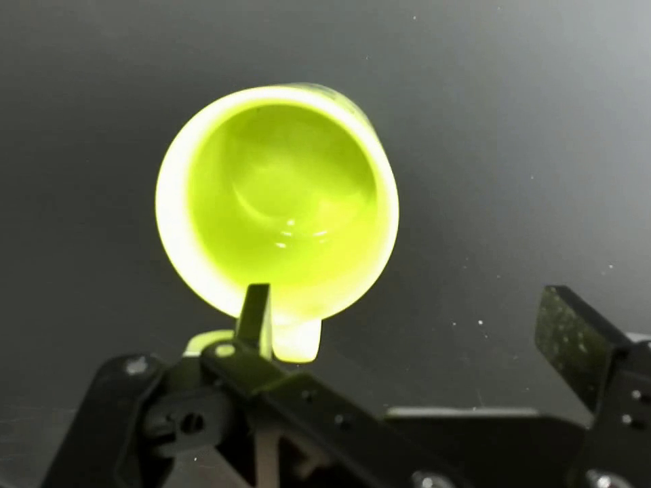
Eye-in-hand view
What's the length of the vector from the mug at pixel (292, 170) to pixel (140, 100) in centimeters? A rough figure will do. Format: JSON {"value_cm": 9}
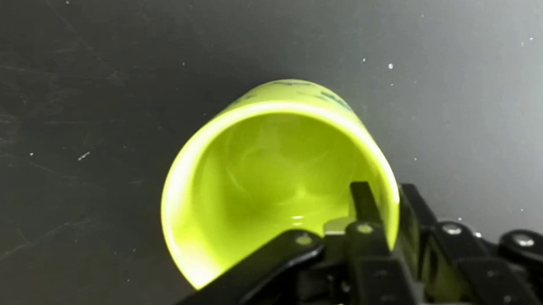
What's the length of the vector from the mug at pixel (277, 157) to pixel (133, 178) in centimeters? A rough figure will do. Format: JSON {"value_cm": 9}
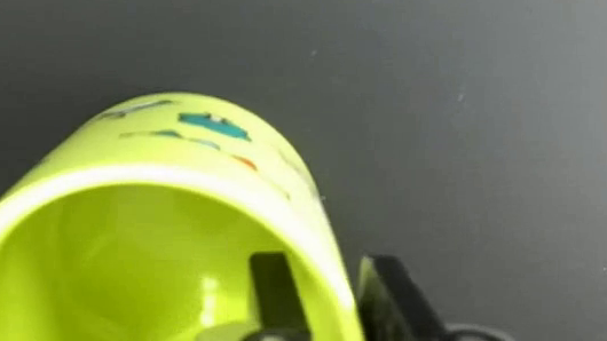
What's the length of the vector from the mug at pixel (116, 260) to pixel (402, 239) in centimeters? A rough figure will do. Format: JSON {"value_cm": 8}
